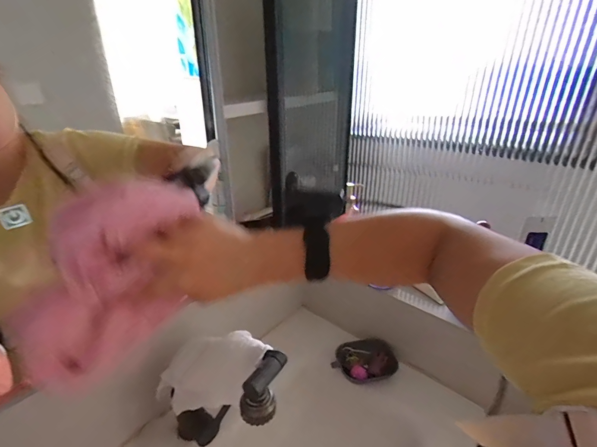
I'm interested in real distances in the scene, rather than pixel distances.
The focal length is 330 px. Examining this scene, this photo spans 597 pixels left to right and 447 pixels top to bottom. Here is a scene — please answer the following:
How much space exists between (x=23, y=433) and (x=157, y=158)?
51.8 centimetres

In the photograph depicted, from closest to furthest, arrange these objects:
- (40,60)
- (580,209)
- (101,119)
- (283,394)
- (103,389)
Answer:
(580,209) < (103,389) < (283,394) < (40,60) < (101,119)

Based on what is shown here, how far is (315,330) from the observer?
804 mm

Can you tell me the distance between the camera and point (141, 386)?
692 millimetres

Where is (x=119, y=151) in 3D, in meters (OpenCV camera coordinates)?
(-0.327, -0.132, 0.609)

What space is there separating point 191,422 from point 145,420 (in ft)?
0.608

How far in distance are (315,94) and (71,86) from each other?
4.010 feet

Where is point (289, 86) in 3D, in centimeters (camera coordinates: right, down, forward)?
(-1.5, -22.1, 53.7)

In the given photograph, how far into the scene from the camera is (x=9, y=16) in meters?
1.092

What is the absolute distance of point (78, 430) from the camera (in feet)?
1.995

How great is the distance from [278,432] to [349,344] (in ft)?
0.787

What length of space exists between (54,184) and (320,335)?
627mm

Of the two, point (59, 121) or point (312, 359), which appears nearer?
point (312, 359)

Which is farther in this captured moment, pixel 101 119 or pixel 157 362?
pixel 101 119

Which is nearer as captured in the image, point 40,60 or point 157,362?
point 157,362

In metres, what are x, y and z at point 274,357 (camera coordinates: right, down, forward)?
(-0.034, 0.188, 0.469)

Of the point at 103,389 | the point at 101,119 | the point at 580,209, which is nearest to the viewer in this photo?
the point at 580,209

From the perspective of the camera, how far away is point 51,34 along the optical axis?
118.0 centimetres

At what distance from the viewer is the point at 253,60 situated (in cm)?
53.6

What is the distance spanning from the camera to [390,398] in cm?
71.6

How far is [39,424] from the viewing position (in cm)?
57.7

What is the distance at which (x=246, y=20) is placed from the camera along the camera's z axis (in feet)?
1.640

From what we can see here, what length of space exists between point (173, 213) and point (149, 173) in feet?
1.129
